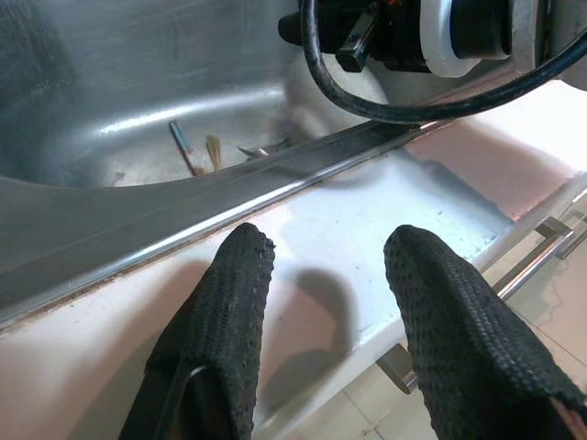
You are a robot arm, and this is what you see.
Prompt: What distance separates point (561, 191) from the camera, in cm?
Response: About 18.4cm

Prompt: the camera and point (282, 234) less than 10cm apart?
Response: No

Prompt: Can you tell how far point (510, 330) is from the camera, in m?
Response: About 0.061m

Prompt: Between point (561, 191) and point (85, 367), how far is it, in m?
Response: About 0.215m

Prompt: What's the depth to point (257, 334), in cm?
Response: About 7.5cm

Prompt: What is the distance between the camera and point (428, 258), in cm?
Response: About 7.8cm

